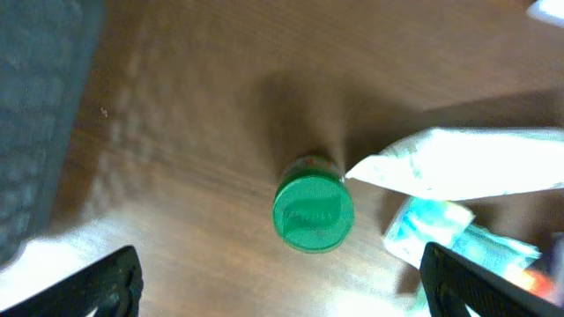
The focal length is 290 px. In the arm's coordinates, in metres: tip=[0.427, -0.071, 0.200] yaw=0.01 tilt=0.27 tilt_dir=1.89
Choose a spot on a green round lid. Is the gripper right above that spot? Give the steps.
Green round lid: at (314, 208)
Going straight down, the gripper lands at: (299, 151)
Error right in the image ~ 0.015 m
Error up in the image ~ -0.030 m
Image right, in the arm's axes = (cos(yaw), sin(yaw)) = (cos(0.01), sin(0.01)) = (1.000, 0.010)
Image up, in the arm's axes = (-sin(yaw), cos(yaw)) = (-0.010, 1.000)
Move = error right * image right + error up * image up = 0.015 * (1.000, 0.010) + (-0.030) * (-0.010, 1.000) = (0.015, -0.030) m
Goal = tip + move = (0.427, -0.071) + (0.015, -0.030) = (0.442, -0.101) m
Length of the move = sqrt(0.015**2 + (-0.030)**2) = 0.034 m
Lined up (within 0.02 m)? 0.034 >= 0.02, so no
